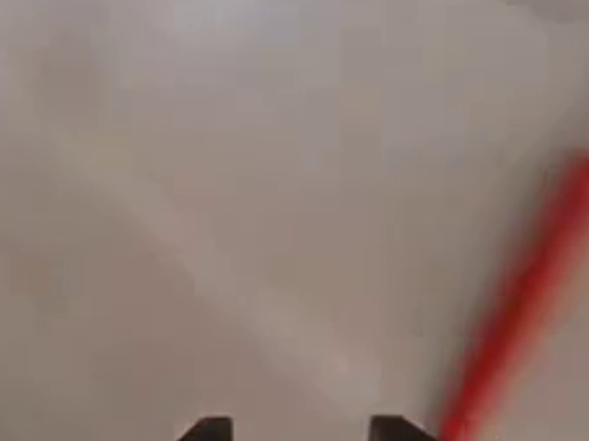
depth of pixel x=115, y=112 6.7 inches
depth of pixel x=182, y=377 6.7 inches
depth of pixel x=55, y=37 6.9 inches
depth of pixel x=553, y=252 5.6 inches
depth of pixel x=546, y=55 5.5 inches
